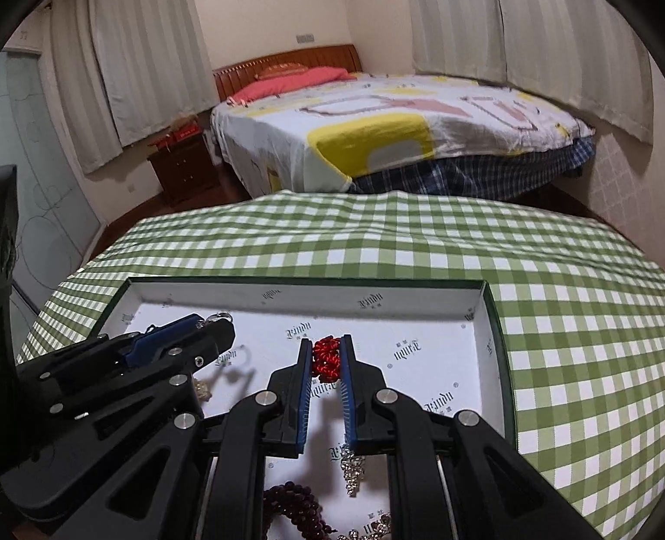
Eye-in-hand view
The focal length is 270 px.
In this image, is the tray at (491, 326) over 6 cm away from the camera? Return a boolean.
True
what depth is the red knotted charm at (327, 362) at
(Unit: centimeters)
About 11.7 cm.
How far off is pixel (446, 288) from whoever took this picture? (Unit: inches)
About 6.3 in.
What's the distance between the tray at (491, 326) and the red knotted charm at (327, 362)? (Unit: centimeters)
About 9.8 cm.
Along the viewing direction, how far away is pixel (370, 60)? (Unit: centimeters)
About 191.9 cm.
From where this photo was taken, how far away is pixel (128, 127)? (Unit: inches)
About 56.2 in.
